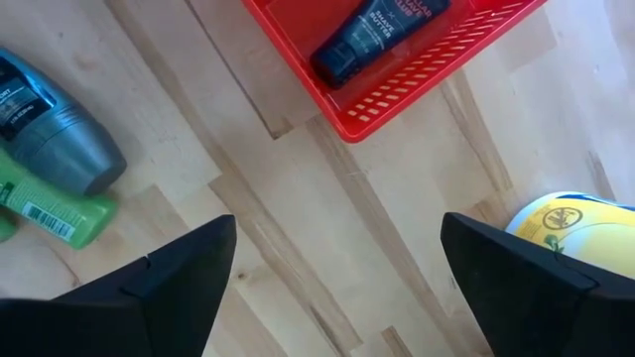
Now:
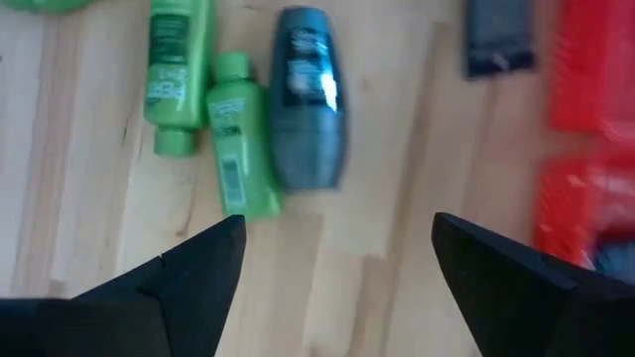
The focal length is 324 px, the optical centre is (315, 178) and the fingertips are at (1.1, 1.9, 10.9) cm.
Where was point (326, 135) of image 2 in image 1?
[68, 129]
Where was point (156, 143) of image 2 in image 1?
out of view
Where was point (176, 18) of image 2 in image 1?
out of view
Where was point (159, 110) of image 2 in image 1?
out of view
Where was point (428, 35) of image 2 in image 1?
out of view
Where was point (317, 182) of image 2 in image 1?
[98, 166]
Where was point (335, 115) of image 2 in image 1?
[61, 107]
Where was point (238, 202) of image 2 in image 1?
[69, 231]
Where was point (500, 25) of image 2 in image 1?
out of view
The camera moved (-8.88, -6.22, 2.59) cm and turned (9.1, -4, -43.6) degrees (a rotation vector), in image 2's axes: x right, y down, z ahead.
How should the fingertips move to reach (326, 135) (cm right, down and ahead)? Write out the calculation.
In image 1: (68, 129)
Lens distortion: small
With the camera's turn undone = (68, 129) rotated by (-9.1, 4, 43.6) degrees = (185, 42)
Parallax in x = 185 − 326 = -141 px
Pixels from centre = 185 − 315 = -130 px
Depth = (focal length × move right − pixels from centre × move ahead) / parallax = (324 × (-8.88) − (-130) × 2.59) / (-141) = (-2877.12 − (-336.7)) / (-141) = -2540.42 / (-141) = 18.0 cm
Right of the camera = (x − centre x) × depth / focal length = (326 − 315) × 18.0 / 324 = 0.6 cm
Down from the camera = (y − centre y) × depth / focal length = (135 − 178) × 18.0 / 324 = -2.4 cm
Offset = (right, down, depth) − fingertips = (0.6, -2.4, 18.0) − (1.1, 1.9, 10.9) = (-0.5, -4.3, 7.1) cm
Would the fingertips close on that exact spot? no
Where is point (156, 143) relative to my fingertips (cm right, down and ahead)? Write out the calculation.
In image 1: out of view, so can't triangulate
Estimated depth ≈ 19.5 cm
Right of the camera ≈ -9.7 cm
Down from the camera ≈ -2.2 cm
Offset = (right, down, depth) − fingertips = (-9.7, -2.2, 19.5) − (1.1, 1.9, 10.9) = (-10.8, -4.1, 8.6) cm
Would the fingertips close on that exact spot? no
